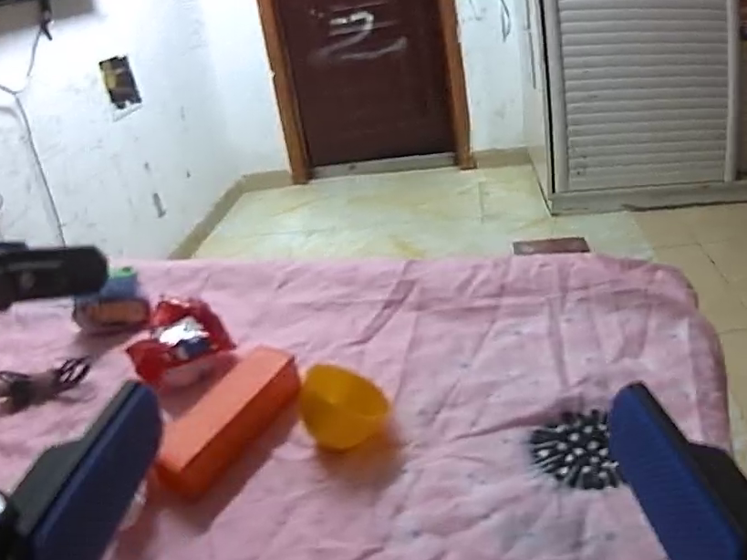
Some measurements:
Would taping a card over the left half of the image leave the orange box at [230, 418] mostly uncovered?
No
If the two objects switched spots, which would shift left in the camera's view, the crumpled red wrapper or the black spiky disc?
The black spiky disc
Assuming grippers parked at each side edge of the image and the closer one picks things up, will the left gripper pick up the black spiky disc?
No
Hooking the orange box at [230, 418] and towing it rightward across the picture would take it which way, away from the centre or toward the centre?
Toward the centre
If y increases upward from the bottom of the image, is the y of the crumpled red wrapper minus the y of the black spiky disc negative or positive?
Positive
